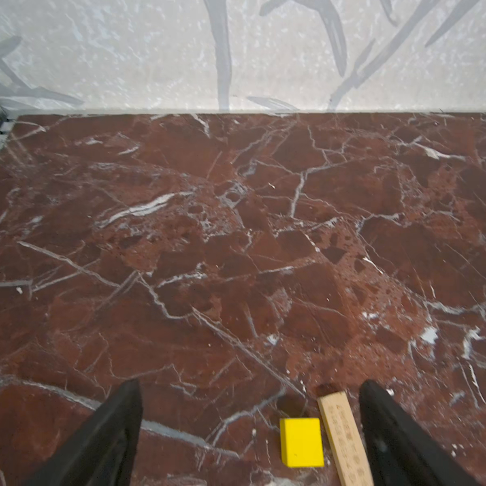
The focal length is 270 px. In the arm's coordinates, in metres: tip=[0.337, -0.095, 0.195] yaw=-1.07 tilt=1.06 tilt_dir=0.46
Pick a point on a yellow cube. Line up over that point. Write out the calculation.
Yellow cube: at (301, 438)
Going straight down, the gripper lands at: (236, 424)
Error right in the picture ≈ 0.052 m
Error up in the picture ≈ -0.010 m
Picture right, in the arm's axes = (cos(yaw), sin(yaw)) = (cos(-1.07), sin(-1.07)) = (0.480, -0.877)
Picture up, in the arm's axes = (-sin(yaw), cos(yaw)) = (0.877, 0.480)
Move = error right · picture right + error up · picture up = 0.052 · (0.480, -0.877) + (-0.010) · (0.877, 0.480) = (0.016, -0.050) m
New position = tip + move = (0.337, -0.095) + (0.016, -0.050) = (0.353, -0.145) m
Length of the move = √(0.016² + (-0.050)²) = 0.052 m
Lined up already (within 0.02 m)? 0.052 ≥ 0.02, so no
